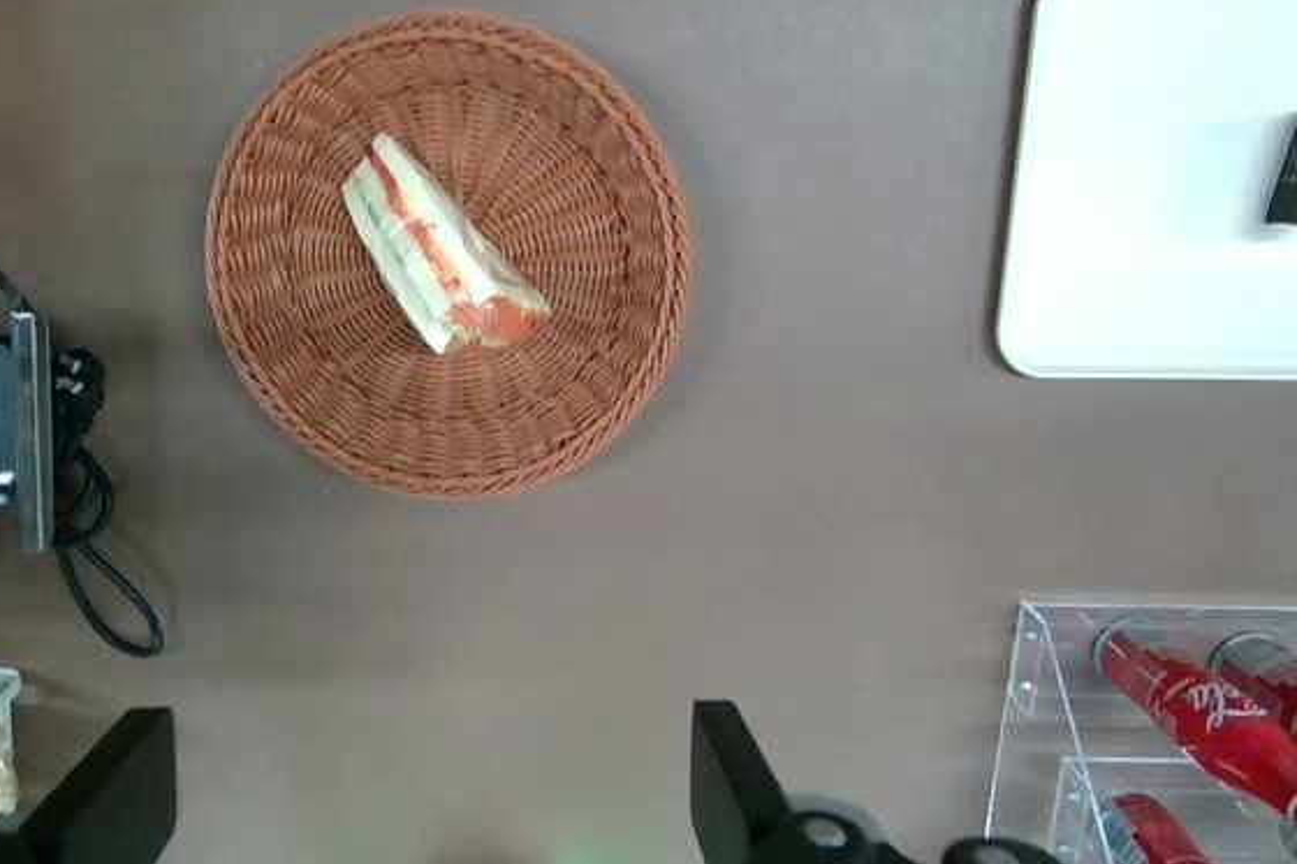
Q1. If air were blown at the sandwich from the photo's middle outward, which way would the sandwich be pushed, left or right?
A1. left

Q2. After a top-bottom mirror of this image, would the sandwich sit in the right or left half?
A2. left

